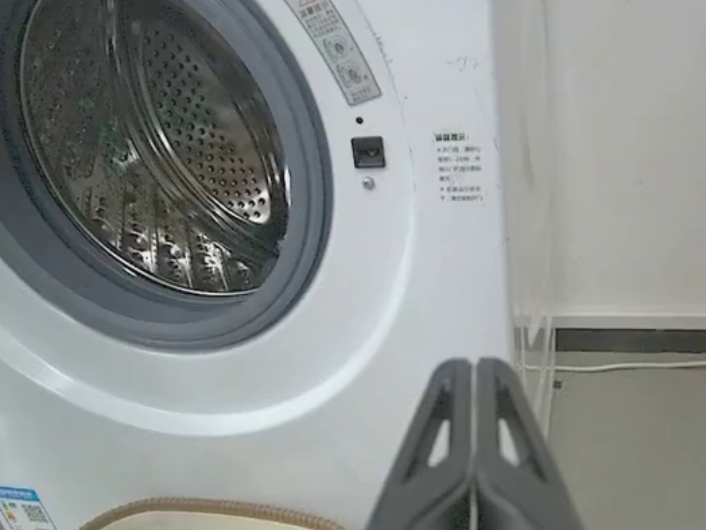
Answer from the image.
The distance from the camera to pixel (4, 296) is 66 centimeters.
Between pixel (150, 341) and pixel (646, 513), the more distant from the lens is pixel (646, 513).
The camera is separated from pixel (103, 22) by 70 centimeters.
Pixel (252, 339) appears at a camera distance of 59 centimeters.
